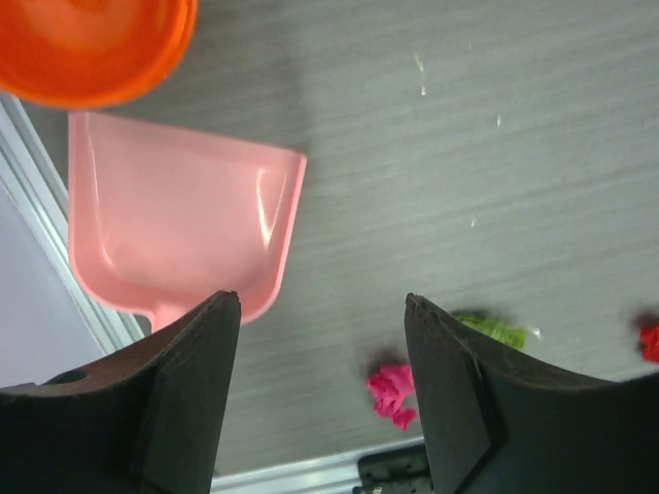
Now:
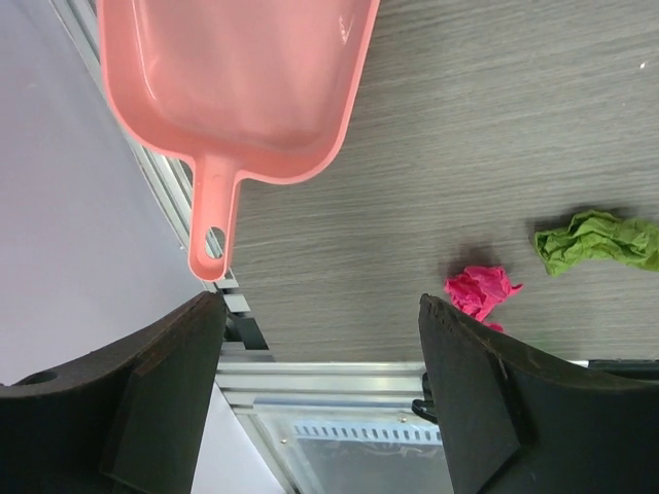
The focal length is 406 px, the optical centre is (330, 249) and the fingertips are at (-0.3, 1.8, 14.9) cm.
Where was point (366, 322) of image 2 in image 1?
[304, 424]
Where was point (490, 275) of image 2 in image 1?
[400, 373]
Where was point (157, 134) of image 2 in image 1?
[112, 291]
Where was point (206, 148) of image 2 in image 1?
[158, 299]
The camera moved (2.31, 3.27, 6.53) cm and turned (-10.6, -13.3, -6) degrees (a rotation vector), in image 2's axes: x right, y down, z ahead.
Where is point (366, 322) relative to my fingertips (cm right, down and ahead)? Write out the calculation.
Same point in image 1: (304, 424)
Lens distortion: small
With the camera's turn undone = (304, 424) rotated by (10.6, 13.3, 6) degrees = (384, 343)
Disparity in y = 343 − 322 = 21 px
Pixels from centre = 343 − 249 = 94 px
Depth = (focal length × move down − pixels from centre × move ahead) / disparity = (406 × 3.27 − 94 × 6.53) / 21 = (1327.62 − 613.82) / 21 = 713.8 / 21 = 34.0 cm
Right of the camera = (x − centre x) × depth / focal length = (366 − 330) × 34.0 / 406 = 3.0 cm
Down from the camera = (y − centre y) × depth / focal length = (322 − 249) × 34.0 / 406 = 6.1 cm
From the fingertips = (right, down, depth) − fingertips = (3.0, 6.1, 34.0) − (-0.3, 1.8, 14.9) = (3.3, 4.3, 19.1) cm
Between the fingers? no
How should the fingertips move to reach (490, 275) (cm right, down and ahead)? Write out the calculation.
Same point in image 1: (400, 373)
Lens distortion: small
With the camera's turn undone = (400, 373) rotated by (10.6, 13.3, 6) degrees = (488, 311)
Disparity in y = 311 − 275 = 36 px
Pixels from centre = 311 − 249 = 62 px
Depth = (focal length × move down − pixels from centre × move ahead) / disparity = (406 × 3.27 − 62 × 6.53) / 36 = (1327.62 − 404.86) / 36 = 922.76 / 36 = 25.6 cm
Right of the camera = (x − centre x) × depth / focal length = (490 − 330) × 25.6 / 406 = 10.1 cm
Down from the camera = (y − centre y) × depth / focal length = (275 − 249) × 25.6 / 406 = 1.6 cm
From the fingertips = (right, down, depth) − fingertips = (10.1, 1.6, 25.6) − (-0.3, 1.8, 14.9) = (10.4, -0.2, 10.7) cm
Between the fingers? no
